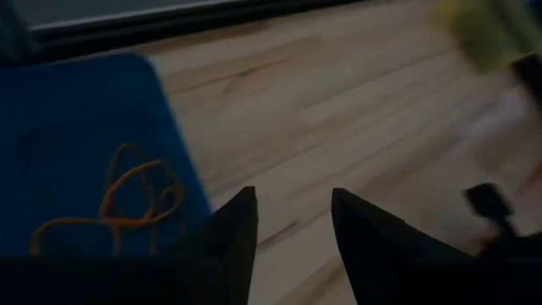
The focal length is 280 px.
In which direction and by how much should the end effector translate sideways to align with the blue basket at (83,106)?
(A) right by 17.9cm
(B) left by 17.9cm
(B)
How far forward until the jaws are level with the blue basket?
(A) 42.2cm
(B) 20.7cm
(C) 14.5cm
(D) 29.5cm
(C)
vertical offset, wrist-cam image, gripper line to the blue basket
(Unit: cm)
up by 1.4cm
